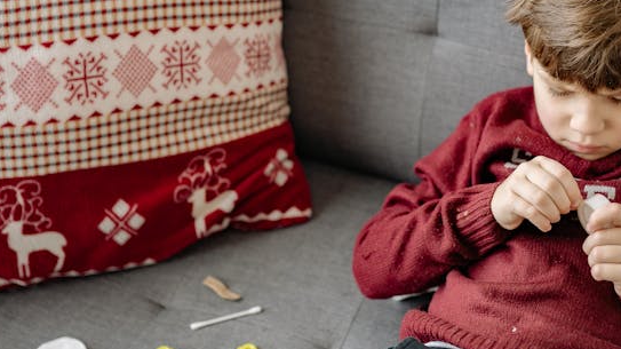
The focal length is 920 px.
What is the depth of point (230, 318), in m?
1.342
